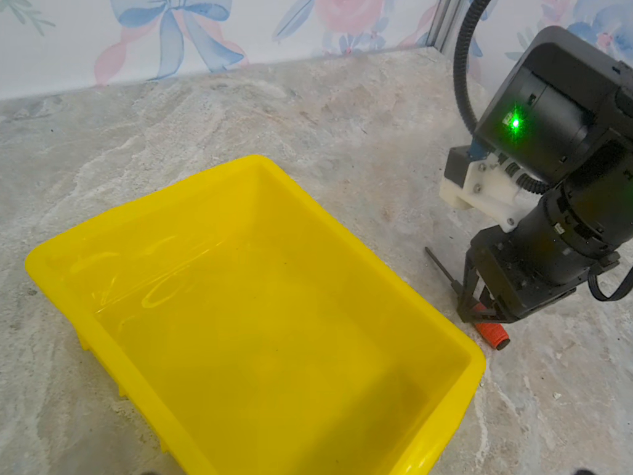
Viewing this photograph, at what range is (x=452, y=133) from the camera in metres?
0.587

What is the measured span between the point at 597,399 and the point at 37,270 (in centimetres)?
44.1

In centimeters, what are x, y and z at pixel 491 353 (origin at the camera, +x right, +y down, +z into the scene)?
(16.1, 10.0, 35.8)

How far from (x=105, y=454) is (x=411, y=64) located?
0.652m

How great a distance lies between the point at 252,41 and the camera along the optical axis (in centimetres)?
60.4

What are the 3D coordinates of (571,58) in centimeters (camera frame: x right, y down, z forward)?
(13.7, -8.9, 20.9)

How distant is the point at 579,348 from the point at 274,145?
0.386 metres

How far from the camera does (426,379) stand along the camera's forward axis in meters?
0.309

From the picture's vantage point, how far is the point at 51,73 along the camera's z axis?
1.604 ft

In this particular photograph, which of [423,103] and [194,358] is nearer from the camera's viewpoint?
[194,358]

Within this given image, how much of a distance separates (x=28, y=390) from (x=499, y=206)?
0.346 m

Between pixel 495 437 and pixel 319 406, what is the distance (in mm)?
143

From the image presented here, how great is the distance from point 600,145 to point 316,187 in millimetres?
288

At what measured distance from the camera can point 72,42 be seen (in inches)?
18.99

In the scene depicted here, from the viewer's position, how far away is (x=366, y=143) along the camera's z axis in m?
0.529

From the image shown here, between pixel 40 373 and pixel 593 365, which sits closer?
pixel 40 373

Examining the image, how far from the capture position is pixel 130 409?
286 millimetres

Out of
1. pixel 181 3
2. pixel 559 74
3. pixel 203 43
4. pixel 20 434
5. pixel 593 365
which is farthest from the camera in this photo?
pixel 203 43

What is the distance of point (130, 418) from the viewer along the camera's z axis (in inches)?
11.13

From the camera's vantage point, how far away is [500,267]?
29.8 centimetres

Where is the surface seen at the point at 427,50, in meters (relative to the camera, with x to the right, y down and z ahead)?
(0.205, -0.315, 0.743)

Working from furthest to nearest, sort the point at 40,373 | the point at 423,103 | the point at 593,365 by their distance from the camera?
the point at 423,103, the point at 593,365, the point at 40,373

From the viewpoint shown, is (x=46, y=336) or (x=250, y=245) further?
(x=250, y=245)
